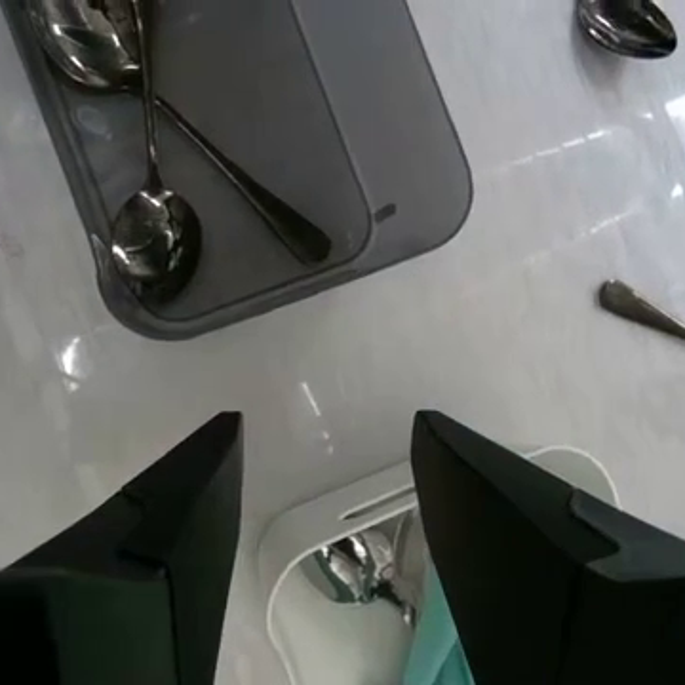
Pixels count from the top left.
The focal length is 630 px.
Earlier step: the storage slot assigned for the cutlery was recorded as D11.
Is the grey tray at pixel (x=252, y=153) leftward or rightward of the gripper? -> left
Determine, in the wrist camera frame, whether the TCP must shift up or down to point straight at the grey tray at pixel (x=252, y=153). -> up
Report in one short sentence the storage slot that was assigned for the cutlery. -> The assigned storage slot was D11.
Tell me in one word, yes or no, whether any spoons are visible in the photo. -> Yes
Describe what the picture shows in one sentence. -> A black two-jawed gripper is held over a pale, shiny surface with metal spoons in a dark grey tray, more cutlery lying at the right, and a white container below holding metal cutlery and something teal.
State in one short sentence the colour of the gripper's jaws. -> The gripper's jaws are black.
